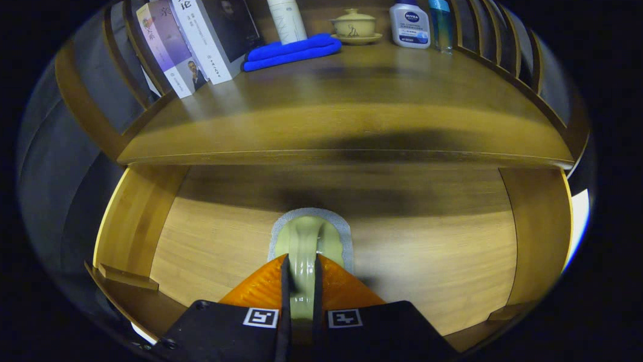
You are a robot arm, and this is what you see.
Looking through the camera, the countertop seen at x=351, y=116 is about 5 in away.
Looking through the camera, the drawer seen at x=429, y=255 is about 6 in away.
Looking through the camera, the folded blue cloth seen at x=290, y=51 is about 8 in away.
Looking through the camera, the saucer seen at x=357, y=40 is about 9 in away.
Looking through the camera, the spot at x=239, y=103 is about 6 in away.
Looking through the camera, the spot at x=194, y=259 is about 8 in away.
